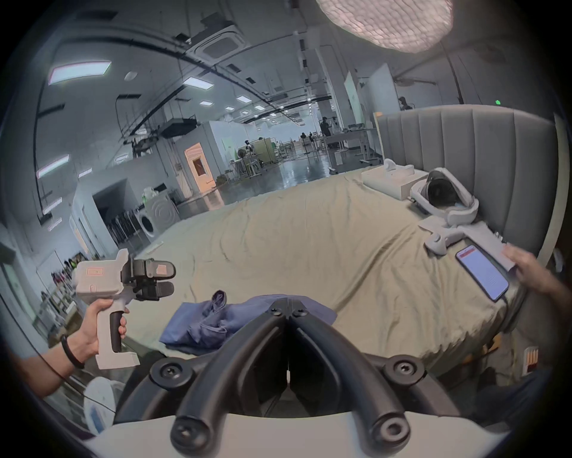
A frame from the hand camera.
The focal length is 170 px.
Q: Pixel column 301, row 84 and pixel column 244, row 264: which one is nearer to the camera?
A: pixel column 244, row 264
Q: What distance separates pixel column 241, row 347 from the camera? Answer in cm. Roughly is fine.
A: 6
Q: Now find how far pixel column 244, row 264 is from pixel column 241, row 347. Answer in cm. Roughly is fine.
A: 47
